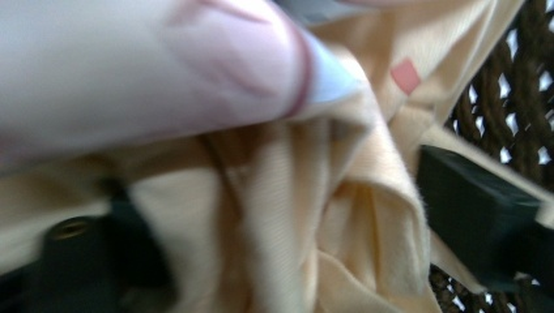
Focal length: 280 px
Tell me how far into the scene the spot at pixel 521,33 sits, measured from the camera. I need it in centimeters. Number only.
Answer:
16.3
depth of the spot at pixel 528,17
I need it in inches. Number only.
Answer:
6.4
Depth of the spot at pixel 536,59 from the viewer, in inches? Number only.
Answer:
6.5
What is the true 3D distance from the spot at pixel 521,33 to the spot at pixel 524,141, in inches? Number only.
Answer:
2.5
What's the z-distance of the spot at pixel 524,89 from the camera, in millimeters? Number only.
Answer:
164
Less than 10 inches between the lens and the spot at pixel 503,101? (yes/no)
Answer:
Yes
